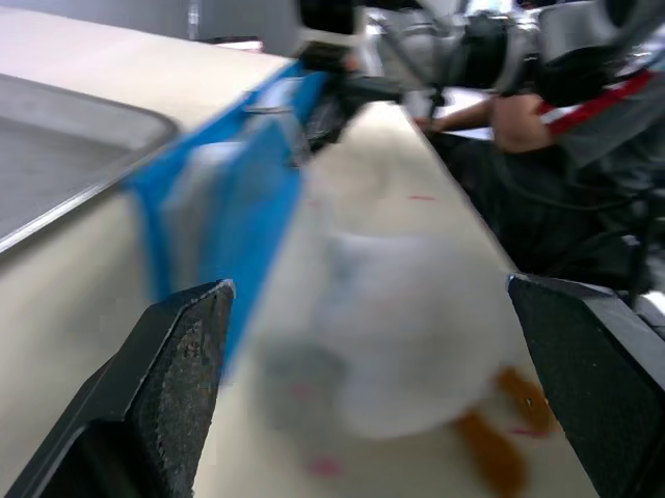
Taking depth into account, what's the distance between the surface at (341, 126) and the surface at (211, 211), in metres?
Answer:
Approximately 0.18 metres
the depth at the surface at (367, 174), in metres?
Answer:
Approximately 0.34 metres
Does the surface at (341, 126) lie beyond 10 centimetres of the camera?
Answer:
Yes
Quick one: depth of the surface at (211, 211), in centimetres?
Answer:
Approximately 13 centimetres
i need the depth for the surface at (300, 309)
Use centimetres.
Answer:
Approximately 19 centimetres
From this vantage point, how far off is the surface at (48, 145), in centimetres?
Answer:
Approximately 30 centimetres
